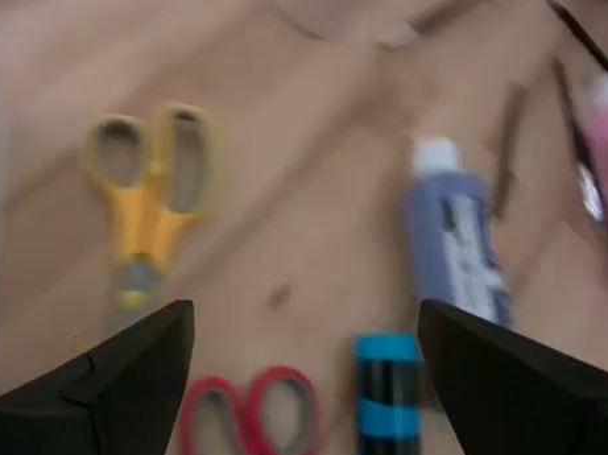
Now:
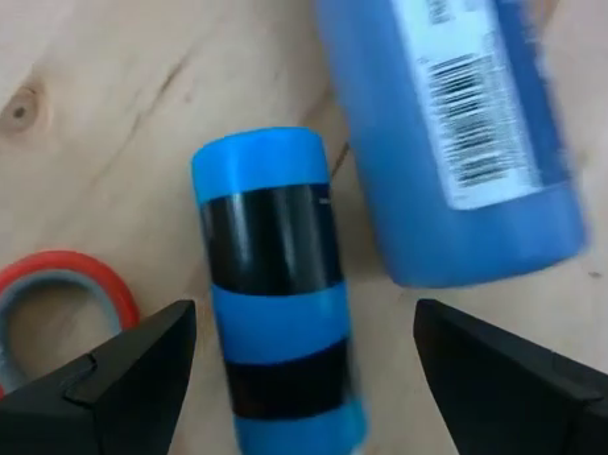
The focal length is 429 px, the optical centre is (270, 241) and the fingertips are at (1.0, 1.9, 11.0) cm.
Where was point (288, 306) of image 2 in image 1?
[392, 411]
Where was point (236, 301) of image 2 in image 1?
[370, 404]
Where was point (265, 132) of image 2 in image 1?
[391, 335]
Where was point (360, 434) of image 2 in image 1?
out of view
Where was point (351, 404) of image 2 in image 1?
out of view
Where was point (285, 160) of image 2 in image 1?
[398, 349]
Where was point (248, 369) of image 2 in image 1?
[370, 437]
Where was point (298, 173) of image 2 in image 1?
[402, 355]
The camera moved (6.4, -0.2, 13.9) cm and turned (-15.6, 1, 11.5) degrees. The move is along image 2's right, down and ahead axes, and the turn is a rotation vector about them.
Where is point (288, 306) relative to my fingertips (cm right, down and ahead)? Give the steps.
Same point in image 1: (392, 411)
Lens distortion: small
Corrected for the turn = (392, 411) rotated by (15.6, -1, -11.5) degrees = (395, 262)
Shift in x = 395 − 288 = 107 px
Pixels from centre = 395 − 270 = 125 px
Depth = (focal length × move right − pixels from centre × move ahead) ÷ shift = (429 × 6.4 − 125 × 13.9) ÷ 107 = (2745.6 − 1737.5) ÷ 107 = 1008.1 ÷ 107 = 9.4 cm
Right of the camera = (x − centre x) × depth ÷ focal length = (288 − 270) × 9.4 ÷ 429 = 0.4 cm
Down from the camera = (y − centre y) × depth ÷ focal length = (306 − 241) × 9.4 ÷ 429 = 1.4 cm
From the fingertips = (right, down, depth) − fingertips = (0.4, 1.4, 9.4) − (1.0, 1.9, 11.0) = (-0.6, -0.5, -1.6) cm
Would the fingertips close on that exact spot? yes
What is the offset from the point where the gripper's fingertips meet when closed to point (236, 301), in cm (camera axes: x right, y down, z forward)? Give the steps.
Same point in image 1: (370, 404)
Lens distortion: small
Corrected for the turn = (370, 404) rotated by (15.6, -1, -11.5) degrees = (374, 260)
Shift in x = 374 − 236 = 138 px
Pixels from centre = 374 − 270 = 104 px
Depth = (focal length × move right − pixels from centre × move ahead) ÷ shift = (429 × 6.4 − 104 × 13.9) ÷ 138 = (2745.6 − 1445.6) ÷ 138 = 1300 ÷ 138 = 9.4 cm
Right of the camera = (x − centre x) × depth ÷ focal length = (236 − 270) × 9.4 ÷ 429 = -0.7 cm
Down from the camera = (y − centre y) × depth ÷ focal length = (301 − 241) × 9.4 ÷ 429 = 1.3 cm
From the fingertips = (right, down, depth) − fingertips = (-0.7, 1.3, 9.4) − (1.0, 1.9, 11.0) = (-1.7, -0.6, -1.6) cm
Would the fingertips close on that exact spot? maybe
